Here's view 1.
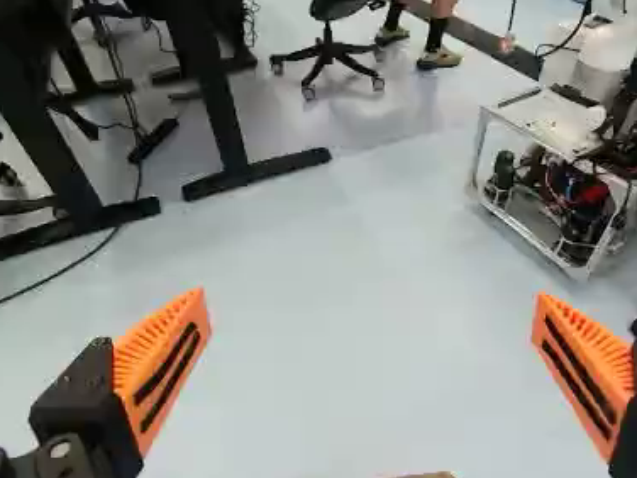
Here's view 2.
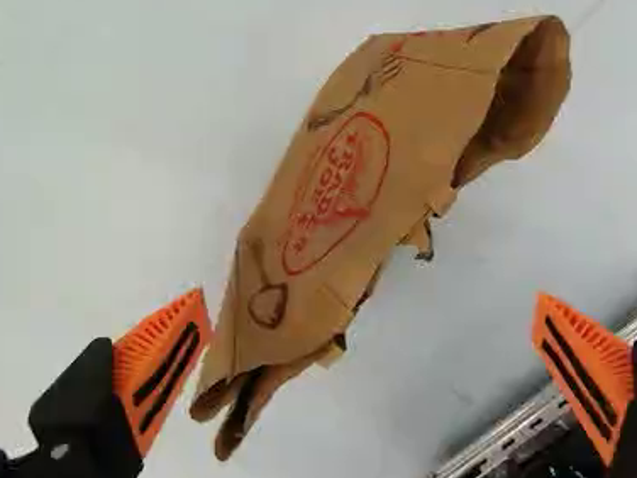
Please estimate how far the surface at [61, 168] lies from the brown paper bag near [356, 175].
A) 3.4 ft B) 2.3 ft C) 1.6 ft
C
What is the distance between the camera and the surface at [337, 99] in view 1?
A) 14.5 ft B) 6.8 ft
B
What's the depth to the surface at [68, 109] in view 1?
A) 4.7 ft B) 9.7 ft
A
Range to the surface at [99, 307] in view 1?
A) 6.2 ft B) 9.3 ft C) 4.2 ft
C
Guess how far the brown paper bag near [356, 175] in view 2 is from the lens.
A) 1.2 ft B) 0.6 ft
A
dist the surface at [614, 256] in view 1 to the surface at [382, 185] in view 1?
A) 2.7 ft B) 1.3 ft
A
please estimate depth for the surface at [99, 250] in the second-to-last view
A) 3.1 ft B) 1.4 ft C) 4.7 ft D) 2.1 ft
C
